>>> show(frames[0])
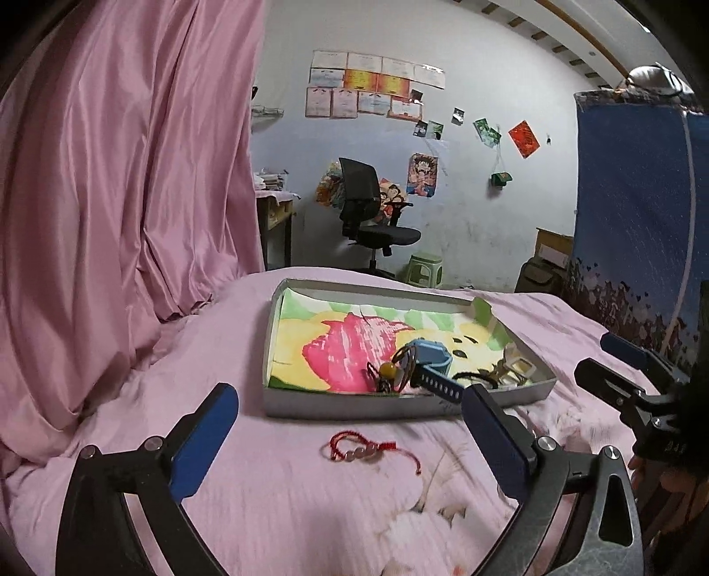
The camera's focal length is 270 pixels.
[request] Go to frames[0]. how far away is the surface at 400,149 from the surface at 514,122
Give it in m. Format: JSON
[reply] {"answer_m": 1.30}
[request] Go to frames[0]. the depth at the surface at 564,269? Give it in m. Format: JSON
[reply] {"answer_m": 1.26}
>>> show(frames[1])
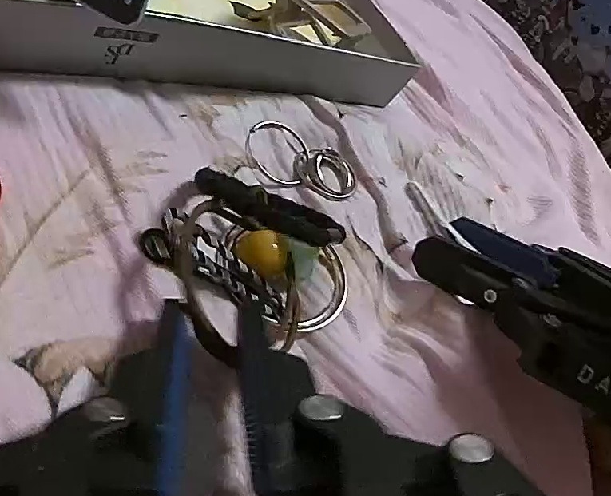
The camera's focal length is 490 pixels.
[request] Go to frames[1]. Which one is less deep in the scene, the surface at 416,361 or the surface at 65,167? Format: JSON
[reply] {"answer": "surface at 65,167"}
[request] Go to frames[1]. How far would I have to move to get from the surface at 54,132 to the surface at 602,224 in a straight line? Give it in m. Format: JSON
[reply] {"answer_m": 0.45}
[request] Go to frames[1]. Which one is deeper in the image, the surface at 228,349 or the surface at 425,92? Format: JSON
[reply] {"answer": "surface at 425,92"}
